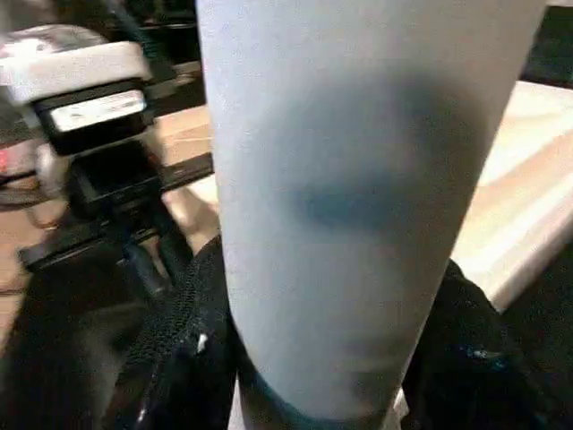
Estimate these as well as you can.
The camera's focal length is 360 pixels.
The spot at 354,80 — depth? The distance between the lens and the spot at 354,80 is 4.2 cm.
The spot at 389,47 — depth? The distance between the lens and the spot at 389,47 is 4.0 cm.
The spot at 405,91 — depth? The distance between the lens and the spot at 405,91 is 4.3 cm.
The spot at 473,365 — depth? The distance between the lens and the spot at 473,365 is 6.2 cm.
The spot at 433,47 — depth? The distance between the lens and the spot at 433,47 is 4.0 cm.
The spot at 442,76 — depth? The distance between the lens and the spot at 442,76 is 4.2 cm.
